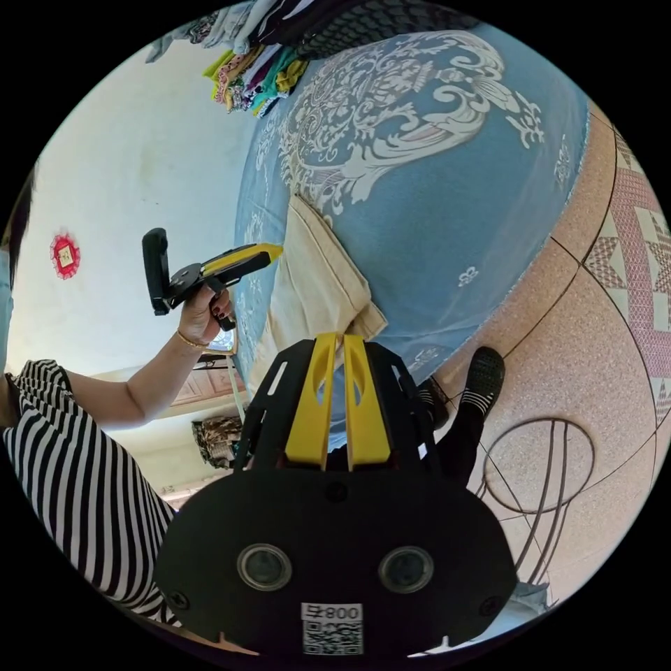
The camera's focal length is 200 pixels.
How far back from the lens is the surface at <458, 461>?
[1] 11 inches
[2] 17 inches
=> [2]
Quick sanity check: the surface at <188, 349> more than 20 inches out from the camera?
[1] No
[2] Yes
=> [1]
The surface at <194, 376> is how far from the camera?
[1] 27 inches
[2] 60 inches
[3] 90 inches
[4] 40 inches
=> [2]
